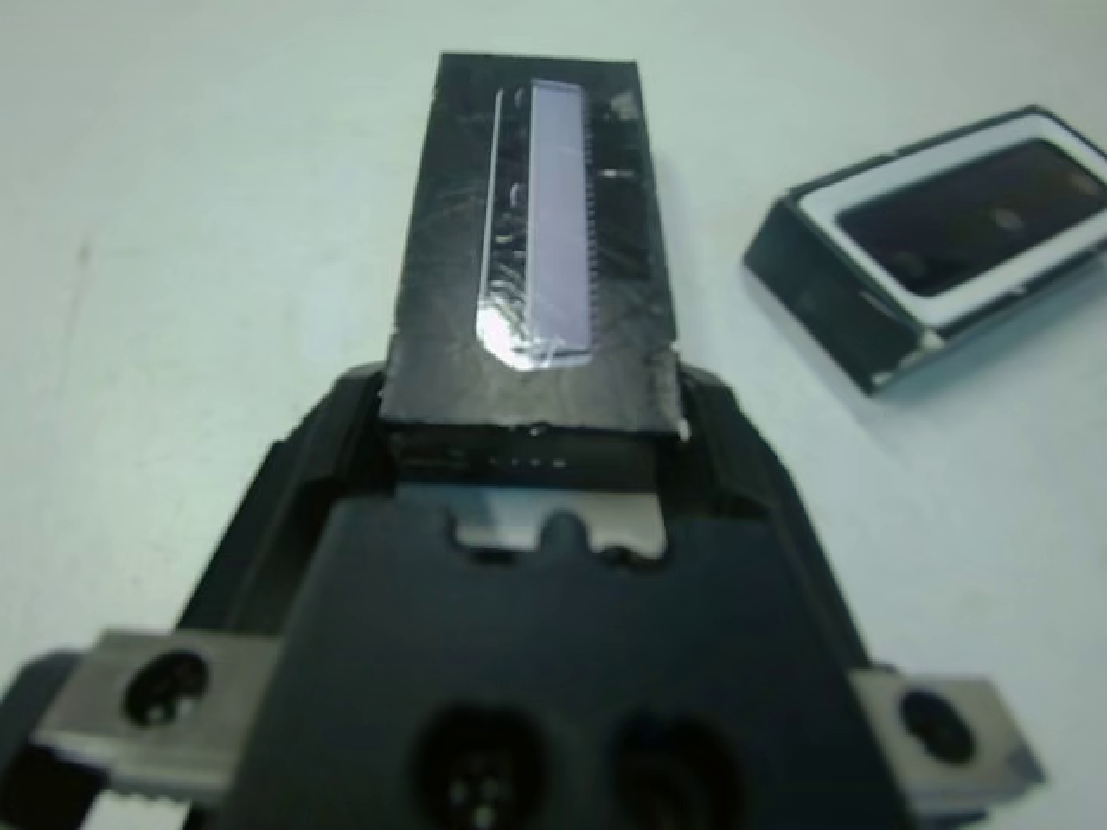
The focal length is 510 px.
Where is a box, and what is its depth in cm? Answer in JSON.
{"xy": [531, 372], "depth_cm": 9.2}
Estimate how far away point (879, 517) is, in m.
0.109
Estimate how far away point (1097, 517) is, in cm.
10.9
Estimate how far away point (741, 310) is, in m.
0.134
